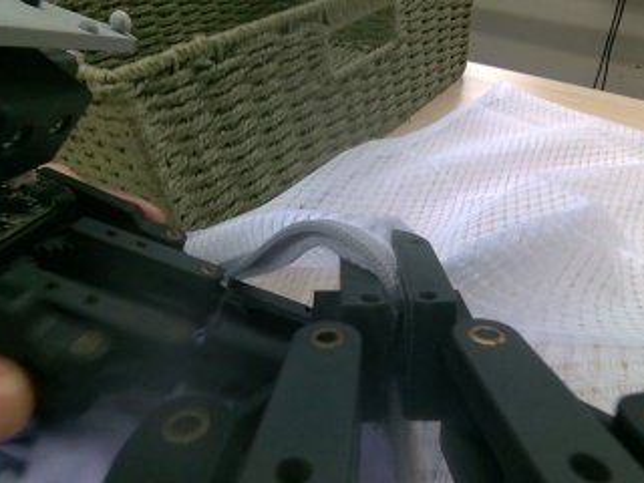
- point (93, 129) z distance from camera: 9.6 inches
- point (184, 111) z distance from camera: 8.9 inches
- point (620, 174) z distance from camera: 11.9 inches
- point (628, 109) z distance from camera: 15.1 inches
